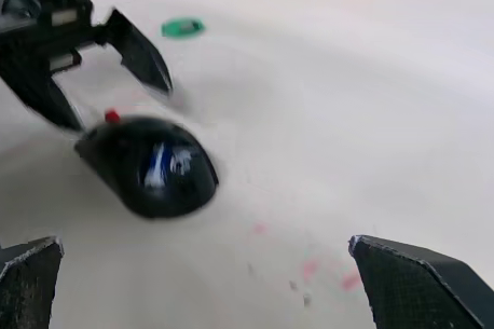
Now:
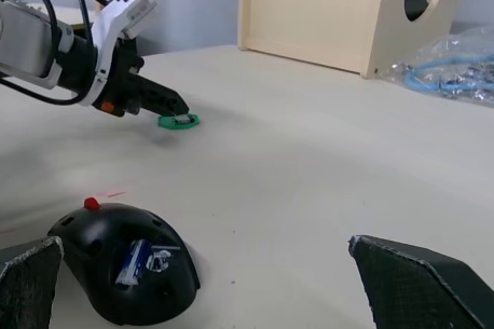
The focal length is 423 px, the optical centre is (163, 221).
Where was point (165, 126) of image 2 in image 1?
[170, 35]
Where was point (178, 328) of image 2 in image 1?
[202, 219]
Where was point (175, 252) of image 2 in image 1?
[195, 155]
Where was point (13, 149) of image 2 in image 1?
hidden
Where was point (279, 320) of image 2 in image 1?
[292, 207]
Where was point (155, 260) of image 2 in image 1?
[178, 164]
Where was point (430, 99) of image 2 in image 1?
out of view
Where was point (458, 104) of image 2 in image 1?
out of view
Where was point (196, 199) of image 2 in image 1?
[209, 104]
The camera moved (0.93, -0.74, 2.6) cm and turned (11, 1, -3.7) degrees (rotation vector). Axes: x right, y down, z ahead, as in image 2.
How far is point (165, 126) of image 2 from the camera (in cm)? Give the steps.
Same point in image 1: (170, 35)
Lens distortion: small
With the camera's turn undone = (170, 35) rotated by (-11, -1, 3.7) degrees = (171, 126)
Shift in x = 171 - 165 = 6 px, too small to triangulate
Depth: about 46.0 cm
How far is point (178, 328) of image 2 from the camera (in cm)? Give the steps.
Same point in image 1: (202, 219)
Lens distortion: small
With the camera's turn undone = (202, 219) rotated by (-11, -1, 3.7) degrees = (193, 303)
Shift in y = 303 - 328 = -25 px
Pixels from centre = 303 - 221 = 82 px
Depth = (focal length * move down - pixels from centre * move ahead) / shift = (423 * (-0.74) - 82 * 2.6) / (-25) = (-313.02 - 213.2) / (-25) = -526.22 / (-25) = 21.0 cm
